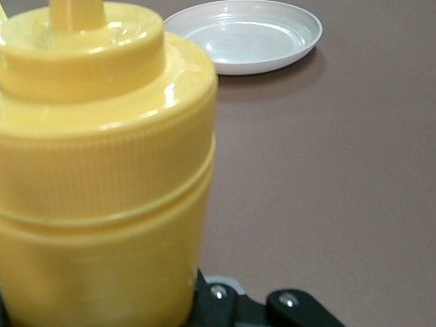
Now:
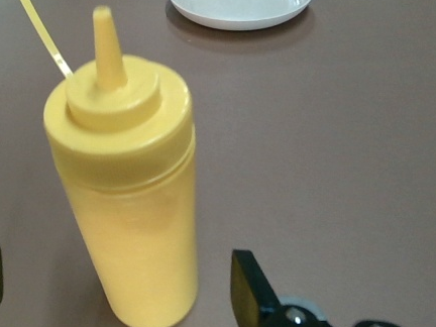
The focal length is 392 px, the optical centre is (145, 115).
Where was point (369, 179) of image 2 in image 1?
[423, 265]
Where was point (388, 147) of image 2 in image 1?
out of view
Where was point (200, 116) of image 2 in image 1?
hidden
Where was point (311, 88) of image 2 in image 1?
[329, 141]
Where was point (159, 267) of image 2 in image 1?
out of view
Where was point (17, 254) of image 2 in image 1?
out of view
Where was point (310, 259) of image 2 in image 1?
out of view
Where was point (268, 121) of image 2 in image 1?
[280, 184]
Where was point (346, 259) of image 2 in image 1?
out of view
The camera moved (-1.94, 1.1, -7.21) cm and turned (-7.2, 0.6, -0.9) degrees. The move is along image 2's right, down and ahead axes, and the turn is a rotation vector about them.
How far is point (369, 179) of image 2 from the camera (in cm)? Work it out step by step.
Match in image 1: (423, 265)
Lens distortion: small
Without the rotation = (423, 265) rotated by (7.2, -0.6, 0.9) degrees = (404, 214)
Disparity in x = 404 − 369 = 35 px
Pixels from centre = 404 − 145 = 259 px
Depth = (focal length × move right − pixels from centre × move ahead) / disparity = (392 × (-1.94) − 259 × (-7.21)) / 35 = (-760.48 − (-1867.39)) / 35 = 1106.91 / 35 = 31.6 cm
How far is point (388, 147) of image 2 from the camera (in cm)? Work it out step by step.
Match in image 1: out of view, so can't triangulate
Depth ≈ 33.5 cm
